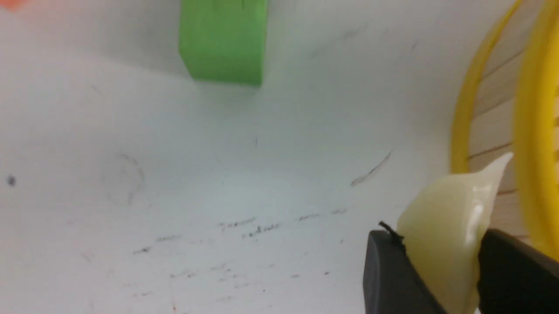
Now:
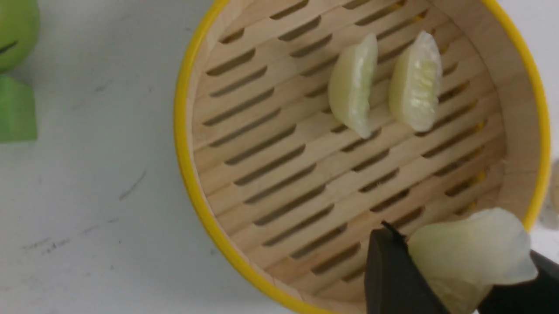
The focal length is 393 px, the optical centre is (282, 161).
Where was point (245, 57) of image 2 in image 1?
out of view
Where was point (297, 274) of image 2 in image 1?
out of view
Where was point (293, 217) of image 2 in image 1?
out of view
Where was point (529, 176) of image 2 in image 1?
out of view
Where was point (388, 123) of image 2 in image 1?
out of view
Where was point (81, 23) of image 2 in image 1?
out of view
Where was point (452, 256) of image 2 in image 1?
moved
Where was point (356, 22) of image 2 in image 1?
out of view
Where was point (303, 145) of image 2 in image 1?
out of view
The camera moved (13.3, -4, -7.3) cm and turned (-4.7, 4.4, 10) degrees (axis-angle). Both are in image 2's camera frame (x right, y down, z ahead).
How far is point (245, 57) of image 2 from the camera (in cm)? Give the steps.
Match in image 1: out of view, so can't triangulate
Depth by eye ≈ 25.5 cm
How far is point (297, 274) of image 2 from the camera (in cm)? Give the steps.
Match in image 1: out of view, so can't triangulate
Depth by eye ≈ 24.5 cm
